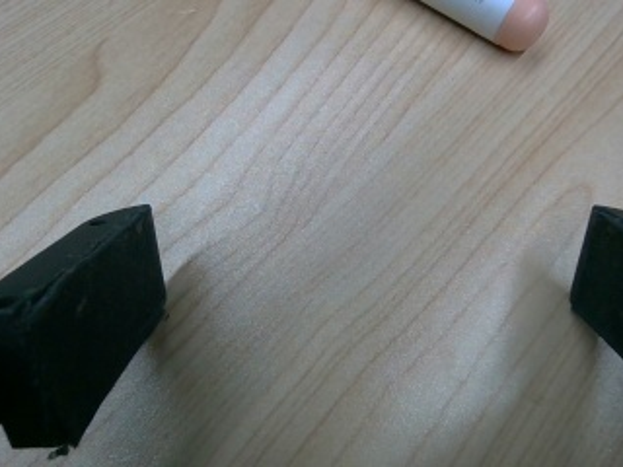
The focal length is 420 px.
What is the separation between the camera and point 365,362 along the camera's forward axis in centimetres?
8.9

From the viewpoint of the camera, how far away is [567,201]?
0.101 metres

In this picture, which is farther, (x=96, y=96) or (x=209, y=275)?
(x=96, y=96)

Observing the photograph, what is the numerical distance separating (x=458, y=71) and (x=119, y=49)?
3.87 inches

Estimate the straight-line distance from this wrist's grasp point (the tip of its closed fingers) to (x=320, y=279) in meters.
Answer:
0.022

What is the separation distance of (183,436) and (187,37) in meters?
0.107

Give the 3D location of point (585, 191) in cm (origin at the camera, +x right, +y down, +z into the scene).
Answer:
(6.9, -1.1, 10.2)

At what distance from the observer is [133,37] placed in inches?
5.03

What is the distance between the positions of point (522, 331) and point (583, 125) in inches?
2.39

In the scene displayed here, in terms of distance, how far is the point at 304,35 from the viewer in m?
0.125

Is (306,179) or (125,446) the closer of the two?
(125,446)

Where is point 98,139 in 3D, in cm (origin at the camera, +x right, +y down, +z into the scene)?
(-5.6, -2.5, 11.5)

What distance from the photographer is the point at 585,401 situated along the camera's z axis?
0.275 ft

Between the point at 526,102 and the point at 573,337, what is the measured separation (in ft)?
0.210

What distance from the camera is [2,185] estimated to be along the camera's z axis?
0.363 feet

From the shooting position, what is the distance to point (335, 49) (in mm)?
123

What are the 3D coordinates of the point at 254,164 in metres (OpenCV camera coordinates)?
(-0.014, -0.018, 0.109)

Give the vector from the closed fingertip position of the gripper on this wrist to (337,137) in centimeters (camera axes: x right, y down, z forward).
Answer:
(-1.0, -2.8, 0.1)

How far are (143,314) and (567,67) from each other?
127mm

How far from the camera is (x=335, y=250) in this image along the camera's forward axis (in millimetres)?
99

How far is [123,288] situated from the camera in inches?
2.73

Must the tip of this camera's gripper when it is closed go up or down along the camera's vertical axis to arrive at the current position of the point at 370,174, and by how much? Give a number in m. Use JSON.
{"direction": "up", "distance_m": 0.017}

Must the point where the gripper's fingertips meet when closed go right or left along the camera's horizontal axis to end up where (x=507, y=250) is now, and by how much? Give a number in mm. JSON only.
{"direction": "right", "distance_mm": 30}

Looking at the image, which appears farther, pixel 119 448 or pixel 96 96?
pixel 96 96

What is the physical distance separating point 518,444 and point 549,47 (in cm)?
10.8
